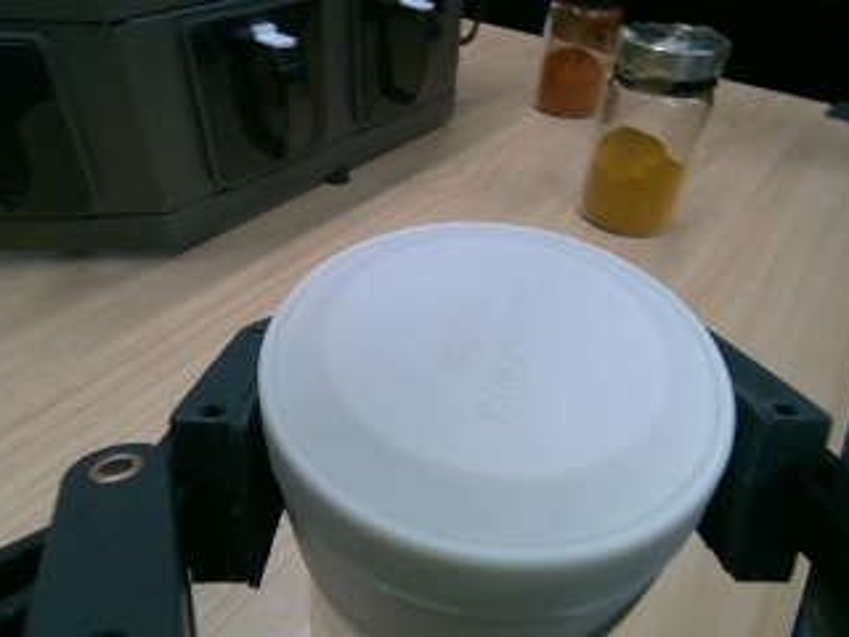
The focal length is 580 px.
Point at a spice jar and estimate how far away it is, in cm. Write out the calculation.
Pixel: (669, 62)
Endpoints: (601, 115), (693, 138)
Size in the image = √((693 - 601)² + (138 - 115)²) = 95 px
True size ≈ 5.3 cm
Distance from the camera = focal length × true size / size in the image = 580 × 5.3 / 95 = 32.4 cm
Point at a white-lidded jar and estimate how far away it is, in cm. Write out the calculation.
Pixel: (497, 399)
Endpoints: (266, 429), (730, 429)
Size in the image = 730 - 266 = 464 px
True size ≈ 5.6 cm
Distance from the camera = focal length × true size / size in the image = 580 × 5.6 / 464 = 7.0 cm
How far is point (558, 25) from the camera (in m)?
0.458
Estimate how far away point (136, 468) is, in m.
0.068
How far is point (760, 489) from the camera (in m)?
0.073
